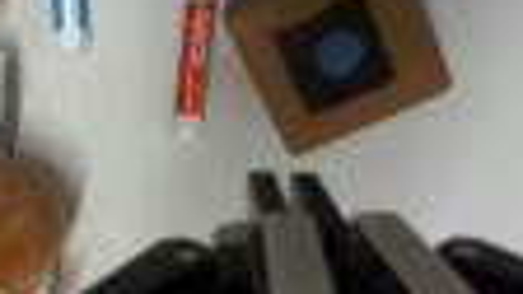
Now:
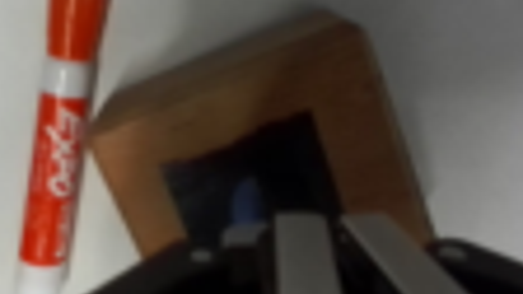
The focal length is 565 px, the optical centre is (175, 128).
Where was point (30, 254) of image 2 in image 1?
[182, 108]
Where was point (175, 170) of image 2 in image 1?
[280, 35]
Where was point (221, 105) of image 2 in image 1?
out of view
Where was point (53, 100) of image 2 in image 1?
[194, 3]
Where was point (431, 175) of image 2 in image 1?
[443, 35]
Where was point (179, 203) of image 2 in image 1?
[284, 56]
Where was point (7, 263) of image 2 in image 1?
[162, 121]
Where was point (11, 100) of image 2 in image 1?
[163, 9]
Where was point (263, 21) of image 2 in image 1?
out of view
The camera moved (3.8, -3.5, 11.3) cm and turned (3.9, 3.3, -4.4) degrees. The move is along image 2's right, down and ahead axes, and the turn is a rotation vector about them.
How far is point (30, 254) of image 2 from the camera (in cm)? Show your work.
In image 1: (182, 108)
Lens distortion: small
Corrected for the turn = (182, 108) rotated by (-3.9, -3.3, 4.4) degrees = (149, 146)
Shift in x = 149 - 30 = 119 px
Pixels from centre = 149 - 175 = -26 px
Depth = (focal length × move right - pixels from centre × move ahead) / shift = (565 × 3.8 - (-26) × 11.3) / 119 = (2147 - (-293.8)) / 119 = 2440.8 / 119 = 20.5 cm
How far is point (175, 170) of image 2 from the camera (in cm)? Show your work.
In image 1: (280, 35)
Lens distortion: small
Corrected for the turn = (280, 35) rotated by (-3.9, -3.3, 4.4) degrees = (251, 82)
Shift in y = 82 - 170 = -88 px
Pixels from centre = 82 - 128 = -46 px
Depth = (focal length × move down - pixels from centre × move ahead) / shift = (565 × (-3.5) - (-46) × 11.3) / (-88) = (-1977.5 - (-519.8)) / (-88) = -1457.7 / (-88) = 16.6 cm
